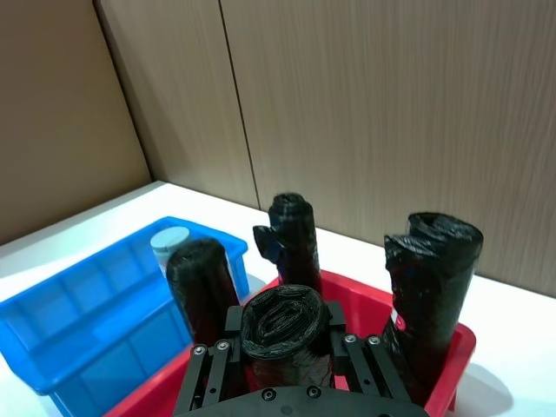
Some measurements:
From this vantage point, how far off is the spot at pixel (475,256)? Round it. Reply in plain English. 8 inches or so.
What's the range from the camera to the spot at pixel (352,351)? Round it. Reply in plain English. 5 inches from the camera.
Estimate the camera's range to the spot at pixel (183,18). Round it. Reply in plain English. Approximately 22 inches.
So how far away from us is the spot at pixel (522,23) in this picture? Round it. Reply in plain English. Roughly 11 inches.
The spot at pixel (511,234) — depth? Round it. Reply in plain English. Roughly 14 inches.
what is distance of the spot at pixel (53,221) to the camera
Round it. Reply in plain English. It's 30 inches away.
